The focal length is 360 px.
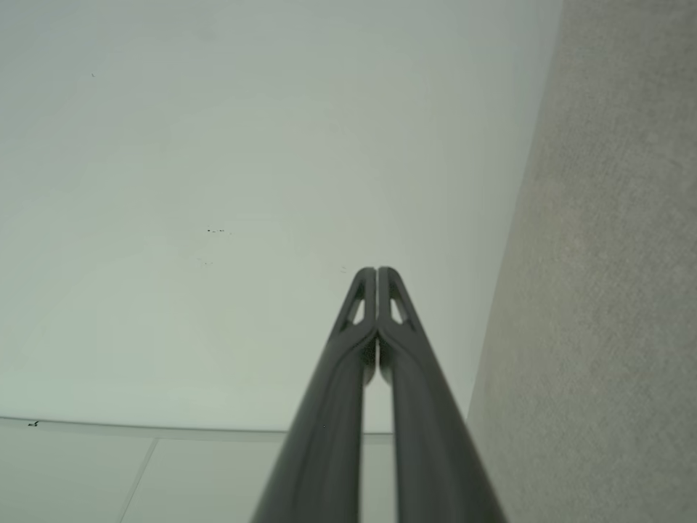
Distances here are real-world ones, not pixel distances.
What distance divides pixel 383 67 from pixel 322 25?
0.326ft

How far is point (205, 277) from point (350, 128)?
1.253 ft

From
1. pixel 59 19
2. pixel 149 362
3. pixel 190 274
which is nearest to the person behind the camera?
pixel 59 19

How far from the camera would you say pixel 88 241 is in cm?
65.2

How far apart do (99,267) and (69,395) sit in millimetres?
405

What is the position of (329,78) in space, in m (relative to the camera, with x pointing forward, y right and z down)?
(0.506, -0.027, -0.263)

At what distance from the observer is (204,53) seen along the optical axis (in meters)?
0.496

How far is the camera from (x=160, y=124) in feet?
1.794

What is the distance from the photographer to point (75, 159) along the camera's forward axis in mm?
578

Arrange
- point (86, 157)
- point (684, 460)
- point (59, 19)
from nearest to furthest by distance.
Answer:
point (684, 460) < point (59, 19) < point (86, 157)

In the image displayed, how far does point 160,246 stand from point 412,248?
1.467 feet

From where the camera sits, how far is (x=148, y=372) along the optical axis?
2.652 ft

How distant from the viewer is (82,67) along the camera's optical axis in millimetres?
511

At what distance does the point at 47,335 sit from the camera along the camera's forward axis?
2.516 feet

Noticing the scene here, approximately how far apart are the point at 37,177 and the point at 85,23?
264 millimetres

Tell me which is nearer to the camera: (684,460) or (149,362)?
(684,460)

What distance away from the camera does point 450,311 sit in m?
0.672

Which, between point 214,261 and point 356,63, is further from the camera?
point 214,261

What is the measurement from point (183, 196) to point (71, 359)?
0.503m

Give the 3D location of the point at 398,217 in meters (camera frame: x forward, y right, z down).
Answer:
(0.592, 0.084, -0.075)

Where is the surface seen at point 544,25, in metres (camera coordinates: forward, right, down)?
(0.466, 0.276, -0.334)

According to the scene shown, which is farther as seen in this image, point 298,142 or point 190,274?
point 190,274

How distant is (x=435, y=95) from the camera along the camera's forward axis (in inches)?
20.04
